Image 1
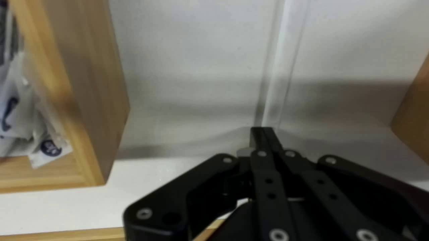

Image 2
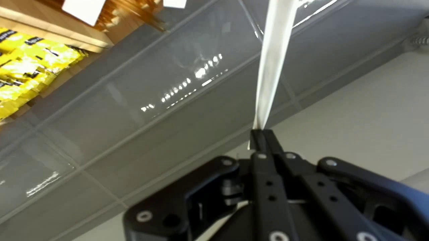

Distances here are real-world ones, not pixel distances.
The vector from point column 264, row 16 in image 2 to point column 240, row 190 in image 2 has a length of 12.3 in.
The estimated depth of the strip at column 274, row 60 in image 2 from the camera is 5.6 in.
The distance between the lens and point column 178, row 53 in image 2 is 15.0 in.
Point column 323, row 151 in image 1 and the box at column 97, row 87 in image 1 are 6.6 in apart.
